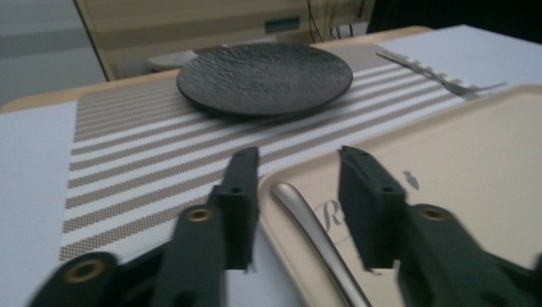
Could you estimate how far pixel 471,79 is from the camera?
0.360 metres from the camera.
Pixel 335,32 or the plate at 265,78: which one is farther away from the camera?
Farther: pixel 335,32
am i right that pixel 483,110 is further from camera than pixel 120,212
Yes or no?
Yes
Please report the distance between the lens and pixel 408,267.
Estimated at 0.065 metres.
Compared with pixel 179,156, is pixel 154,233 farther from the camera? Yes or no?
No
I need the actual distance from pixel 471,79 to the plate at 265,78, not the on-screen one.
That's roughly 0.270 metres.
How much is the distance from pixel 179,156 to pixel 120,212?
The distance is about 0.067 metres.
